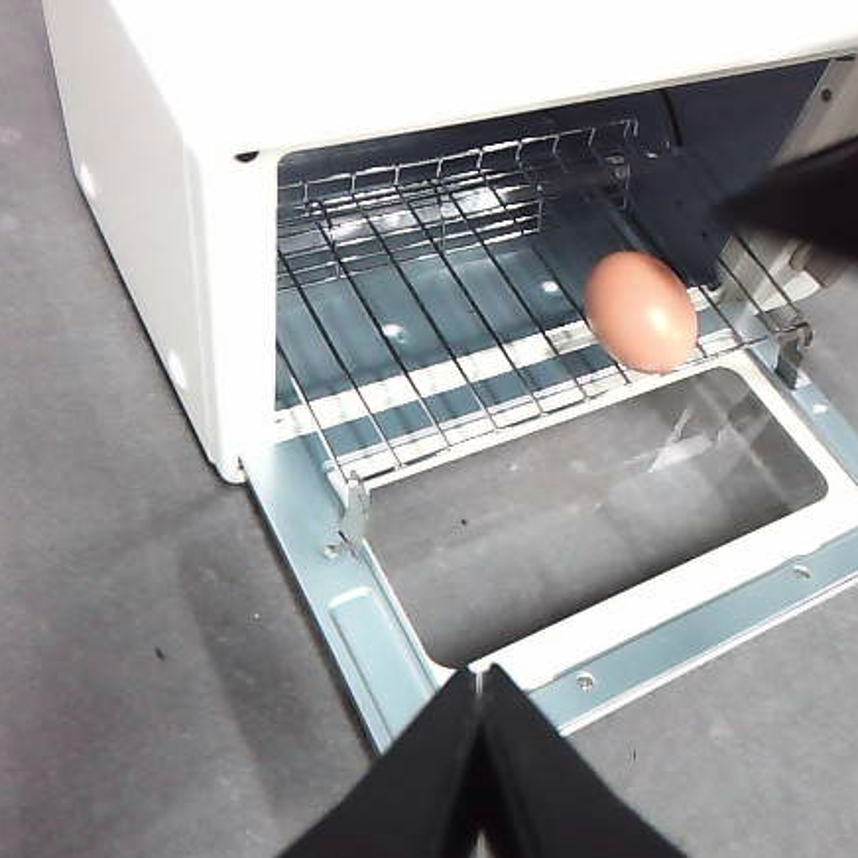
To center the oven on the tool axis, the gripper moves 0.071 m to the left and 0.033 m up.
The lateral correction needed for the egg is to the right.
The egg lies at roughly 0.405 m from the camera.
